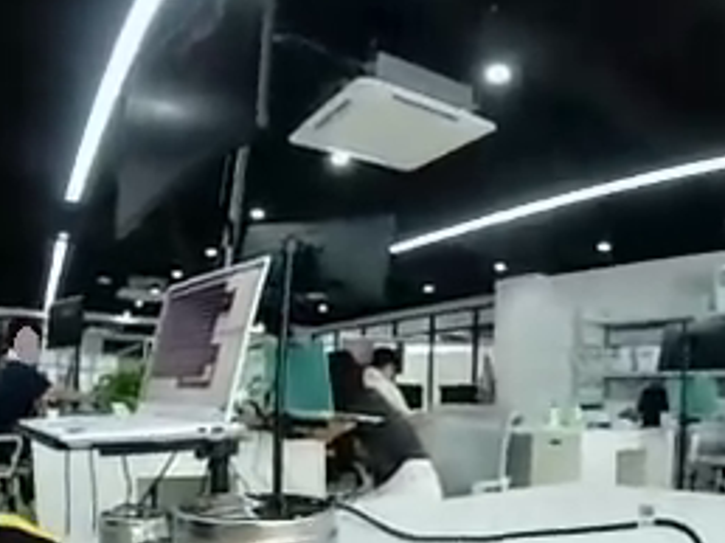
Input: distance from camera to the spot at pixel <524, 57> (metres)? Tell me briefly.
Output: 3.31 metres, roughly.
Input: Can you measure the spot at pixel <144, 189> to the spot at pixel <571, 299> (metres)? Tell me briefly.
Output: Looks like 5.30 metres.
Input: closest to cam between the spot at pixel <538, 175> and the spot at pixel <571, 299>? Tell me briefly.
Output: The spot at pixel <538, 175>.
Input: Give the depth of the spot at pixel <560, 139> relative to the camera. In metres, please. Tell me briefly.
Output: That's 4.12 metres.
Input: How far away from the viewer does the spot at pixel <299, 510> sit (metres)? Tell me briefly.
Output: Close to 0.17 metres.
